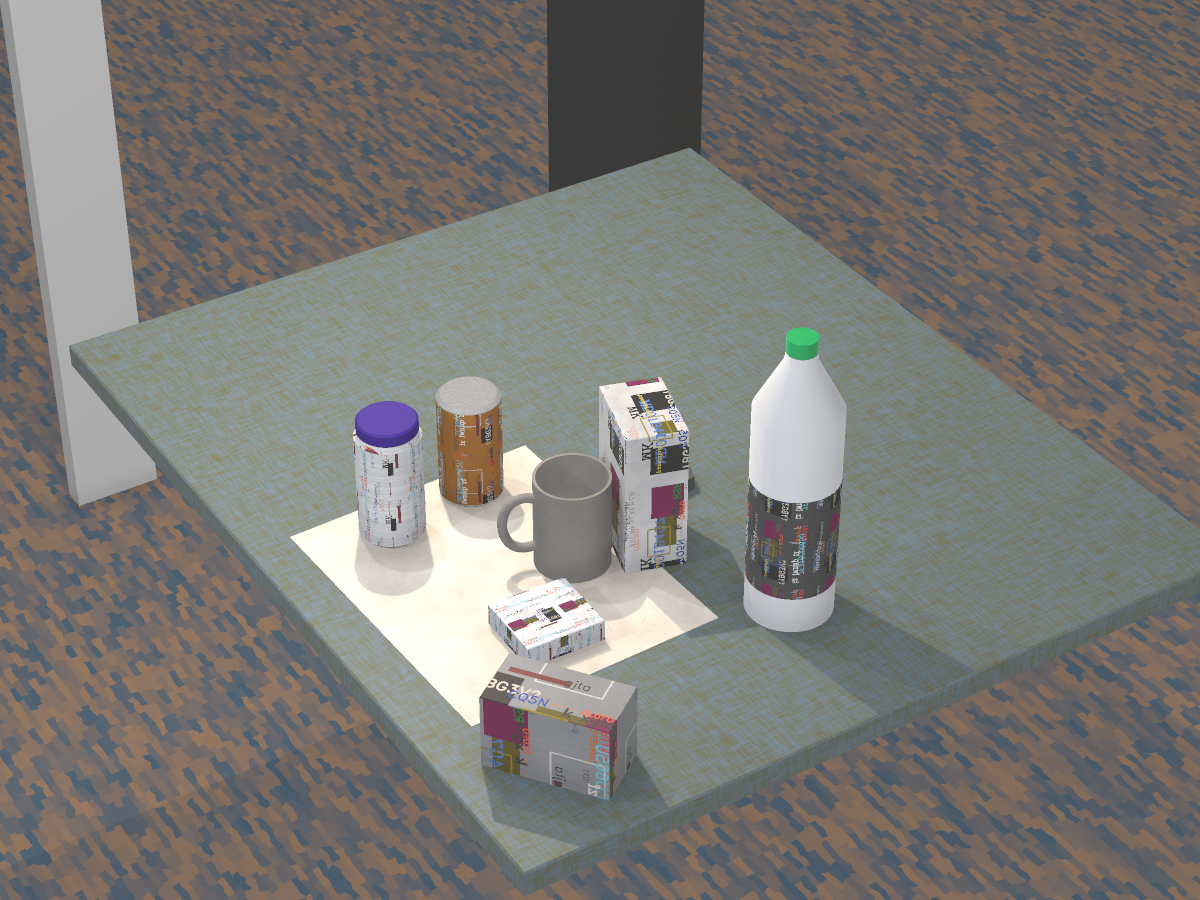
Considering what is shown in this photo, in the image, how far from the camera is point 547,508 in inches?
103.26

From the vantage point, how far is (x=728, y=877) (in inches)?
142.48

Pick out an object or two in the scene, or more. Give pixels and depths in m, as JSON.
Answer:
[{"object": "box", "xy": [645, 473], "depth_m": 2.613}]

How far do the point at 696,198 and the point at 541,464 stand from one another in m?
0.713

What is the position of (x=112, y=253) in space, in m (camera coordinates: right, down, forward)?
(-0.731, -0.295, 4.072)

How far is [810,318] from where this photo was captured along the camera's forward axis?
305.5cm

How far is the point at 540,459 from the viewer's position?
283.5 cm

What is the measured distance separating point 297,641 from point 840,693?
1627mm

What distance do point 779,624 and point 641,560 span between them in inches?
6.30

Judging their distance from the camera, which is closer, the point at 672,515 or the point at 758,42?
the point at 672,515

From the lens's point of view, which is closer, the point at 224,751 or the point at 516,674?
the point at 516,674

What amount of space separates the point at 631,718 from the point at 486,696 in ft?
0.431

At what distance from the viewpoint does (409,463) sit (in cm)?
265.4

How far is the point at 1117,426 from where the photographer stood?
4.463m

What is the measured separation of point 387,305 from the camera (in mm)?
3076

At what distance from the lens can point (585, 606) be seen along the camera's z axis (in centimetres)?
259.9

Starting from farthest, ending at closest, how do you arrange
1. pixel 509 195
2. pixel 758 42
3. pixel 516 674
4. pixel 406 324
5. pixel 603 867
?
pixel 758 42
pixel 509 195
pixel 603 867
pixel 406 324
pixel 516 674

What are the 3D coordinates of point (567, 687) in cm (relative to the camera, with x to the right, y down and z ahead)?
(-2.9, 21.2, 241.7)
